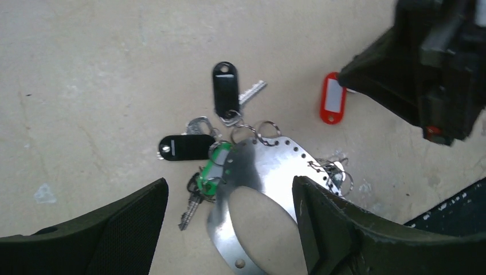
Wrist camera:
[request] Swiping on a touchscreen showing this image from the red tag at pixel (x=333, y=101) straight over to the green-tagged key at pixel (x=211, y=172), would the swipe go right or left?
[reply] left
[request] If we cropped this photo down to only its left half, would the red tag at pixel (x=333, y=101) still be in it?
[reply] no
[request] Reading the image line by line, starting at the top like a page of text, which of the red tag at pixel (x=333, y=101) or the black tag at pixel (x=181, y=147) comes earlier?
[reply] the red tag
